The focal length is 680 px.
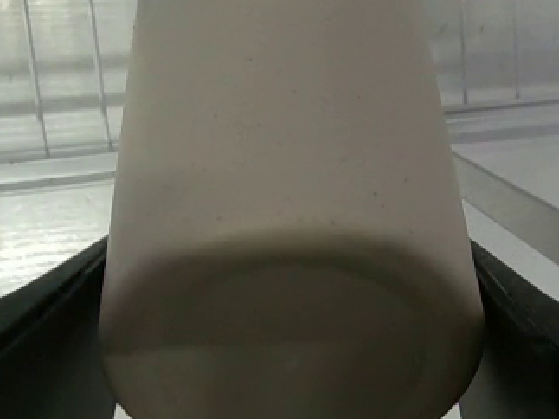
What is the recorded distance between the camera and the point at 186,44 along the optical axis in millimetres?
118

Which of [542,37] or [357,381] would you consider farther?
[542,37]

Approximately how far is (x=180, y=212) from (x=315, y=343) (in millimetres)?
28

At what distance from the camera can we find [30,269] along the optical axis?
34.7 centimetres

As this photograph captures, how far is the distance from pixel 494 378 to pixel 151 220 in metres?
0.060

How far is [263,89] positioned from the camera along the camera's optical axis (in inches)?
4.16

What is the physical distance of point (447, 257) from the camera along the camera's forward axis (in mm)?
100

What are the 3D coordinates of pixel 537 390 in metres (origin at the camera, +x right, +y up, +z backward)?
(0.033, -0.023, -0.087)

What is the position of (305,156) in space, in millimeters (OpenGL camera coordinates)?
(4, 8, -99)

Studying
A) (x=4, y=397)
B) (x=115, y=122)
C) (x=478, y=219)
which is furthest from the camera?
(x=478, y=219)

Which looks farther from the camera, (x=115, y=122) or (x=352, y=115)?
(x=115, y=122)

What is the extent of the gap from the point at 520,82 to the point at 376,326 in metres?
0.281

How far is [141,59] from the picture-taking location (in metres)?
0.128

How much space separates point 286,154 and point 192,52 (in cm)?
3.0

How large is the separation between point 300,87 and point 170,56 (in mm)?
27

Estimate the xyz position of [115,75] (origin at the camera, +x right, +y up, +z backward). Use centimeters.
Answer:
(-7.9, 6.5, -32.7)

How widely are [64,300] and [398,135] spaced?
0.198ft

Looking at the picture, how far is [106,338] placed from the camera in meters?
0.104

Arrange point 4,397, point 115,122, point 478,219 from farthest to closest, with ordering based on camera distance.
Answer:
point 478,219, point 115,122, point 4,397

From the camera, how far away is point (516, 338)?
0.314 ft

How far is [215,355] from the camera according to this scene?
10.4cm

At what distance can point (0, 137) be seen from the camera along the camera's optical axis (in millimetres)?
329
